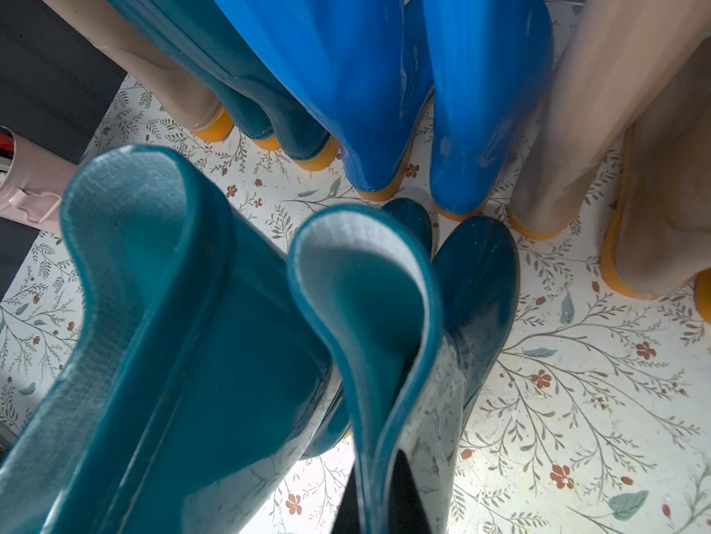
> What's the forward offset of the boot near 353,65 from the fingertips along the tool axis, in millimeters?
Approx. 162 mm.
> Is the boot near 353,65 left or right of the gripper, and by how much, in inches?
Should be 0.8 in left.
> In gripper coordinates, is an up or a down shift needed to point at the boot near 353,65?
Move the gripper up.
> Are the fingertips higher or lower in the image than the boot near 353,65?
The fingertips are lower in the image.
